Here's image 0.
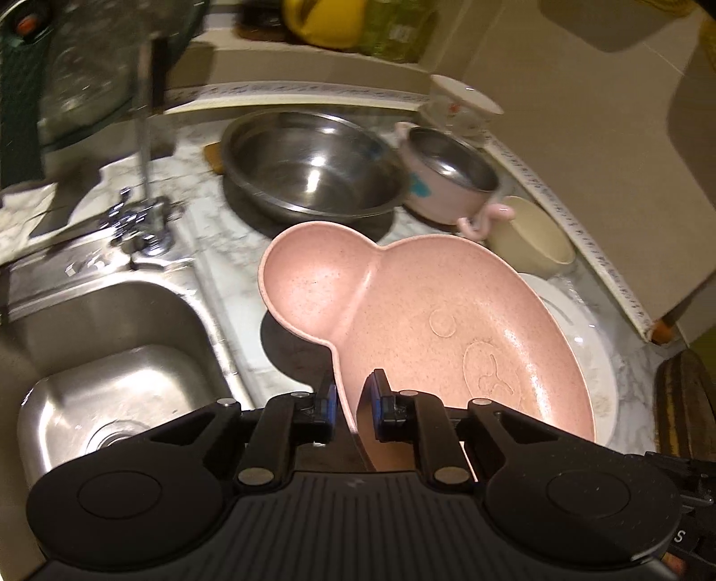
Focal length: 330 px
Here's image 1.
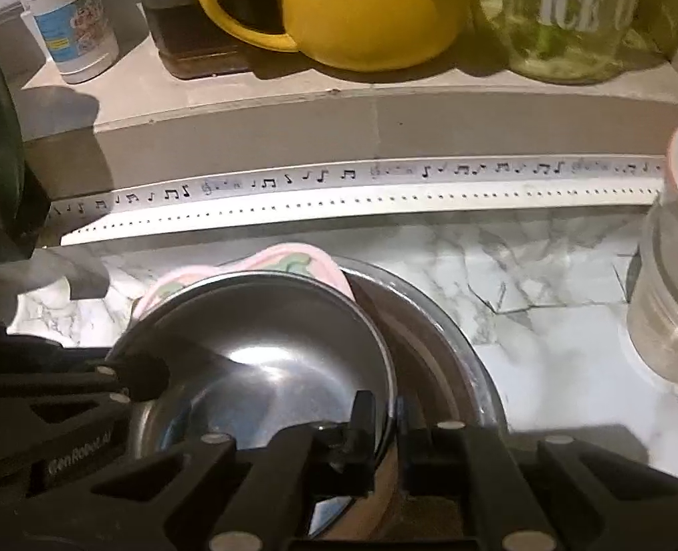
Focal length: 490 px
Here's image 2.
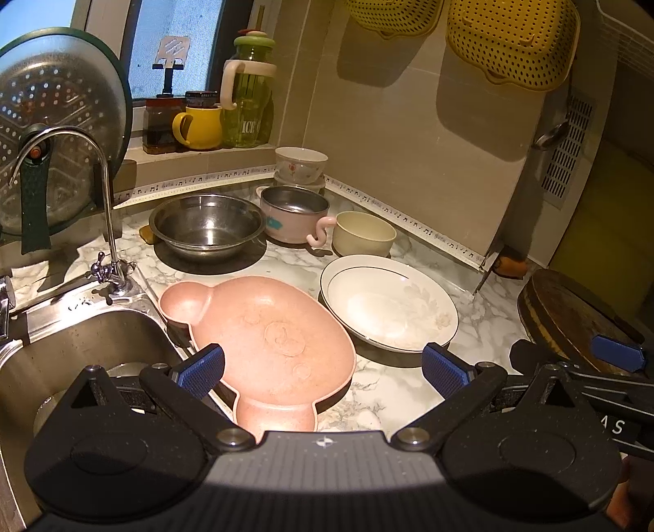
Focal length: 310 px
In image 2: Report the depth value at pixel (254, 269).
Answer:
Somewhere near 46.6cm.
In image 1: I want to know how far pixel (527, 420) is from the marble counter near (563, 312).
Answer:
My estimate is 7.5cm.
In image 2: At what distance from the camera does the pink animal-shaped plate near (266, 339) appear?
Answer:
Maybe 35.4cm.
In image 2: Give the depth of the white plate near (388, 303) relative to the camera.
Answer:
It's roughly 45.4cm from the lens.
